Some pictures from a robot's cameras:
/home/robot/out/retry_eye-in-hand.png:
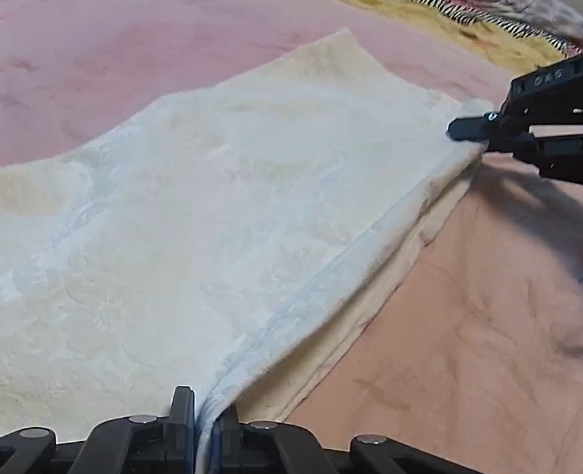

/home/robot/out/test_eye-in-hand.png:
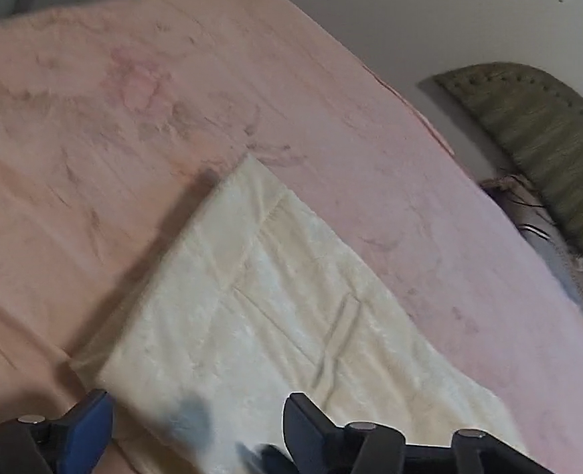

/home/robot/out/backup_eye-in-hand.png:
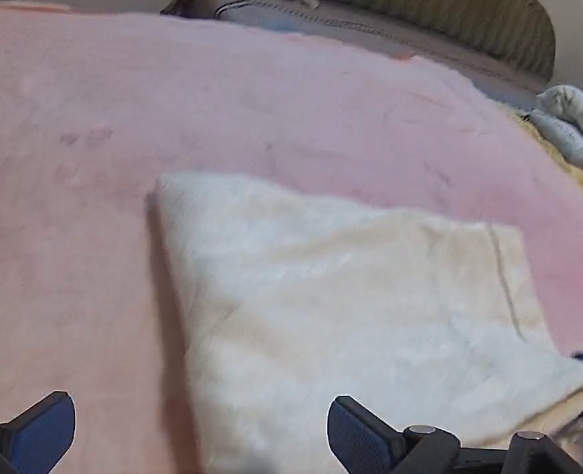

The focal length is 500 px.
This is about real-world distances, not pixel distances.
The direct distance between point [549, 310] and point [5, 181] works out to 48.0 cm.
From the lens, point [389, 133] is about 61.9 cm away.
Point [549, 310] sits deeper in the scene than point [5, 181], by 11.2 cm.
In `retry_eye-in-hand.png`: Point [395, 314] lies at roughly 21.8 cm from the camera.
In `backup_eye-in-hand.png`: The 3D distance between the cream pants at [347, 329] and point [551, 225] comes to 45.0 cm.
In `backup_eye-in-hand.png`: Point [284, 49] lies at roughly 77.9 cm from the camera.
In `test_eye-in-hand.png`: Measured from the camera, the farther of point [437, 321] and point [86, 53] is point [437, 321].
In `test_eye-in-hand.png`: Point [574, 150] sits 145.3 cm from the camera.
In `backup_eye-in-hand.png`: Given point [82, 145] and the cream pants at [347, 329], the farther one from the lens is point [82, 145].
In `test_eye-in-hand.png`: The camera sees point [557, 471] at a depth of 48.5 cm.
